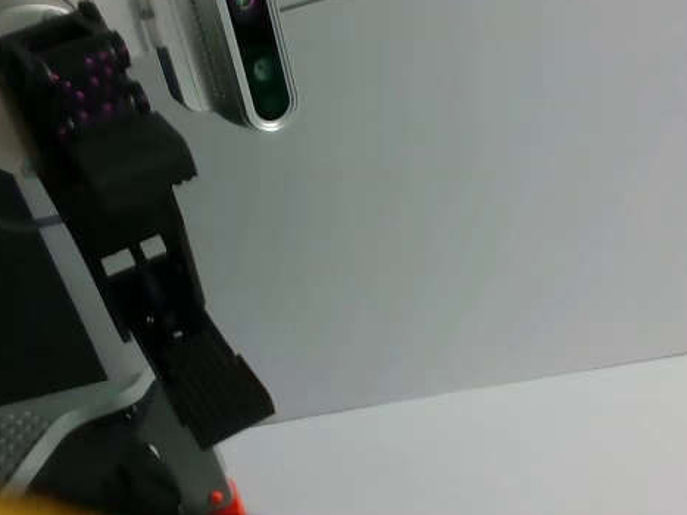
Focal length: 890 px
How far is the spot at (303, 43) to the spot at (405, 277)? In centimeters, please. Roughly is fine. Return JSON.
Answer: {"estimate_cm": 22}
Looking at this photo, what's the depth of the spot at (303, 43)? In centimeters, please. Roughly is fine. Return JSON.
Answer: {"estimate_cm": 70}
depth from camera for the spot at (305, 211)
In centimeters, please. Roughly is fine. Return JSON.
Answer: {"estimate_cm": 76}
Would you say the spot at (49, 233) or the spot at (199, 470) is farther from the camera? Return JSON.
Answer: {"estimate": "spot at (49, 233)"}
